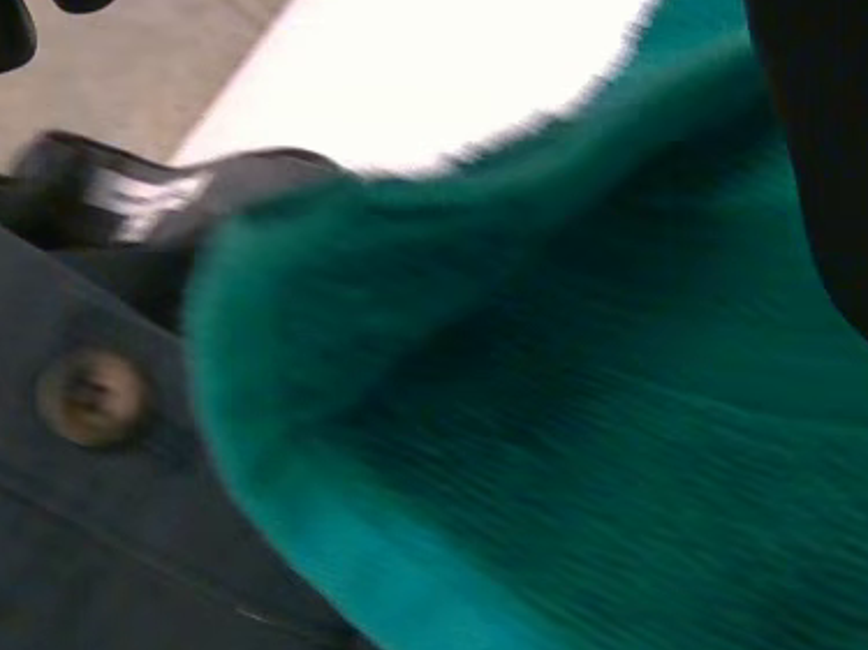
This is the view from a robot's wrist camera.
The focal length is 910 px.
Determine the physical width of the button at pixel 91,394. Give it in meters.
0.021 meters
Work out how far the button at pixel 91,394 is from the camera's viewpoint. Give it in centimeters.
16.8 centimeters
